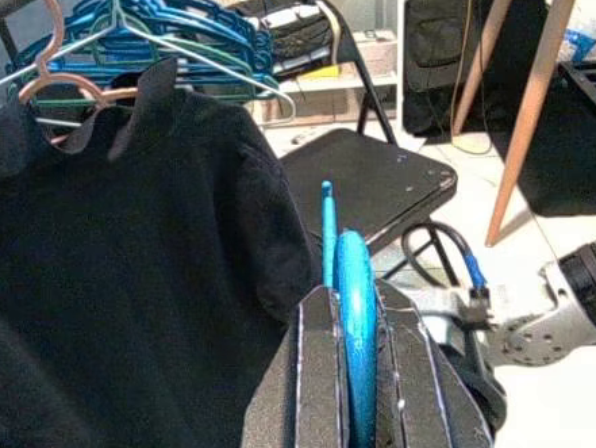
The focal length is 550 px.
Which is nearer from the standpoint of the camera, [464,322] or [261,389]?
[261,389]

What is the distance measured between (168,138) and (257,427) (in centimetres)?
52.0

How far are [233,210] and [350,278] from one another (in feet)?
1.854

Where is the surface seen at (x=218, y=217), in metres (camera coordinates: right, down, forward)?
(-0.094, -0.007, 0.643)

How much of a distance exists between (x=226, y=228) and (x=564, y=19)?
2.676 feet

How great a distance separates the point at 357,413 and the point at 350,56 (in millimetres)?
1073

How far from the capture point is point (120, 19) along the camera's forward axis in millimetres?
592

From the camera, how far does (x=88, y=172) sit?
49.1 centimetres

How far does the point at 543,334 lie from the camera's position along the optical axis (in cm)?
34.5

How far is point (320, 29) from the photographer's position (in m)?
1.019

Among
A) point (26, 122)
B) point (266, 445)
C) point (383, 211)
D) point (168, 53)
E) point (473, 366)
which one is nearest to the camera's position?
point (266, 445)

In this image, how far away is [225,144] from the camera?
0.627 meters

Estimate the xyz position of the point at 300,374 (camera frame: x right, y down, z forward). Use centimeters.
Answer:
(0.0, 2.1, 7.6)

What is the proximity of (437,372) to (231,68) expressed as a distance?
0.558 metres

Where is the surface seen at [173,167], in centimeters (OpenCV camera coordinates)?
(-13.1, -5.9, 57.7)

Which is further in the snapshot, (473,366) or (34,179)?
(34,179)

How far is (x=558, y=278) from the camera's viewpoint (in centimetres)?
34.3

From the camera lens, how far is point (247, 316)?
70.6cm

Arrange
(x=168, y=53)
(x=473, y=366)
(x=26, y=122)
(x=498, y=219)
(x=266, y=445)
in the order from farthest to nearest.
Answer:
1. (x=498, y=219)
2. (x=168, y=53)
3. (x=26, y=122)
4. (x=473, y=366)
5. (x=266, y=445)

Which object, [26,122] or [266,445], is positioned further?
[26,122]

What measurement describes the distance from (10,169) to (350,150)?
0.794 m

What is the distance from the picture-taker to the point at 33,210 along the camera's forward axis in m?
0.467

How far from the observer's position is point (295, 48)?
3.282 ft
